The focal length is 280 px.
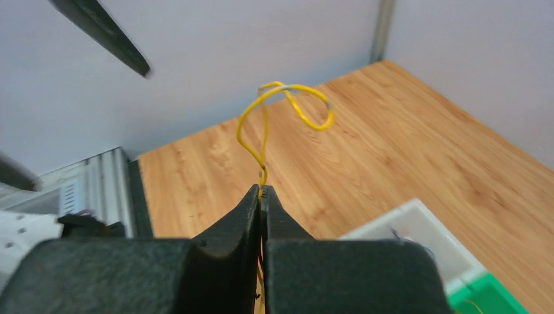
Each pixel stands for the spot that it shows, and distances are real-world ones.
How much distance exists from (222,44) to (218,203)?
1.088ft

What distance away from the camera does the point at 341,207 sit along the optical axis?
50.7 centimetres

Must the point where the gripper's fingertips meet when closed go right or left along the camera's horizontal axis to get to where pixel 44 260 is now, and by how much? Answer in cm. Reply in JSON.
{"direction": "left", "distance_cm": 2.0}

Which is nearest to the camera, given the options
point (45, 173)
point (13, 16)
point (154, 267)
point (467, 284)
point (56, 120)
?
point (154, 267)

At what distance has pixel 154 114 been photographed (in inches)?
25.12

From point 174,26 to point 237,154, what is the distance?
0.279m

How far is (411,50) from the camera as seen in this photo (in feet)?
2.311

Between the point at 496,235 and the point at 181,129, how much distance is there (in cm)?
66.7

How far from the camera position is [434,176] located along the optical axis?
52.8 cm

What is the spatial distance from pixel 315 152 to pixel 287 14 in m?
0.309

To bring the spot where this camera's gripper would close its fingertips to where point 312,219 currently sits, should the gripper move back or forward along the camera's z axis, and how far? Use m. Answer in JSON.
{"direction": "forward", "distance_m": 0.349}

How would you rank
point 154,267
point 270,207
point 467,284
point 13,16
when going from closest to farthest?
point 154,267 < point 270,207 < point 467,284 < point 13,16

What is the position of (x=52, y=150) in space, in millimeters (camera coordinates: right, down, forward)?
(-474, -11, 593)

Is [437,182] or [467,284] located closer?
[467,284]

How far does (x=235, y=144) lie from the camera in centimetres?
63.1

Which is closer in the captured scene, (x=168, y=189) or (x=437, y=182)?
(x=437, y=182)

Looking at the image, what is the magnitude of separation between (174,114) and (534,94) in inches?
28.17

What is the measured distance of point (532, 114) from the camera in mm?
511

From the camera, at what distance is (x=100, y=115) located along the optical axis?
0.587m

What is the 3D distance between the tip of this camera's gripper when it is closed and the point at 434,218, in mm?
345

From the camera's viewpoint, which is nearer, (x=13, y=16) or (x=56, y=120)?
(x=13, y=16)

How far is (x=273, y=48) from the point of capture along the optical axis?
655 mm

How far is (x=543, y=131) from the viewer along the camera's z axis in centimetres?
50.5

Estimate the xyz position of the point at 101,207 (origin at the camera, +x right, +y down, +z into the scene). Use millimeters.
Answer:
(-345, 103, 556)

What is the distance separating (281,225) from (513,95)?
644 millimetres

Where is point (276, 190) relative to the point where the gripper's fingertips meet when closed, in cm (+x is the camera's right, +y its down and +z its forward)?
(1.0, 4.8, 39.5)

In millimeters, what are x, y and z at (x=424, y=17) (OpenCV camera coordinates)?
(342, -312, 632)
